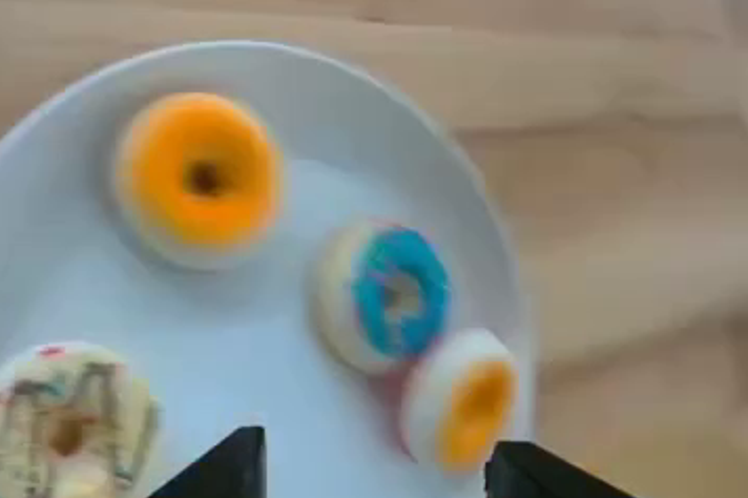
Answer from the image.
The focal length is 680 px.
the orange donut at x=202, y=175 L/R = left
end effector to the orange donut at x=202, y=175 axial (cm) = 9.2
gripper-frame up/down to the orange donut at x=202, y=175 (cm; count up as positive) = 3.5
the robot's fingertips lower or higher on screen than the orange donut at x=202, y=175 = lower
